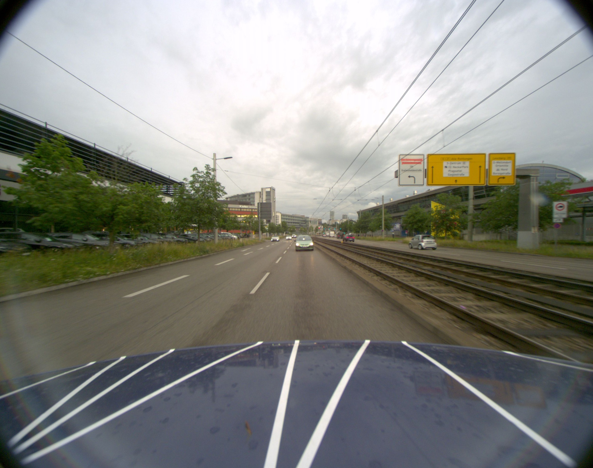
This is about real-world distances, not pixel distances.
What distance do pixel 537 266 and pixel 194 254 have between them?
21364 mm

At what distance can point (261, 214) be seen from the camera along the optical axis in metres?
46.3

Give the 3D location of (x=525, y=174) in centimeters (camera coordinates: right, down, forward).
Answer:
(1935, -528, 1767)

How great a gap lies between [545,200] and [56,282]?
34.1 m

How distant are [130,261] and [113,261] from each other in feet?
2.69

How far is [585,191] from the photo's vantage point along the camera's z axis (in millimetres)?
36262

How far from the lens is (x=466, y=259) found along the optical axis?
13546 millimetres

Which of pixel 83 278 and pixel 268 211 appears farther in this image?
pixel 268 211

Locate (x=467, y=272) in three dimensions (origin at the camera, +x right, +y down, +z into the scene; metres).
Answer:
(7.26, 1.56, 8.88)

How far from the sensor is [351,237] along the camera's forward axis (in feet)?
137

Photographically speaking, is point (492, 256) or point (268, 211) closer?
point (492, 256)

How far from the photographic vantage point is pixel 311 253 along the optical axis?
17410 millimetres

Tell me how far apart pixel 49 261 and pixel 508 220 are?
35350mm

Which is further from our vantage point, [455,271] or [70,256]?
[70,256]

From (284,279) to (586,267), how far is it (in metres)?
16.0

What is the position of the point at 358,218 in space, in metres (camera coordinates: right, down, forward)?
(23.04, -6.64, 79.20)

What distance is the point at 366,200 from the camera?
83.0 ft

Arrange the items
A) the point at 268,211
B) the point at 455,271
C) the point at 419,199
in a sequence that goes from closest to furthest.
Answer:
the point at 455,271 < the point at 268,211 < the point at 419,199

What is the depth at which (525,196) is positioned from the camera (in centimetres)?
1840

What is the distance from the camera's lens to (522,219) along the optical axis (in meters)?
18.7

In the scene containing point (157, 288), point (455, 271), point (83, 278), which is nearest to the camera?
point (157, 288)

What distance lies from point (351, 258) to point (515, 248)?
16386 mm

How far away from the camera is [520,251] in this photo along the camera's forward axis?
17.9 metres
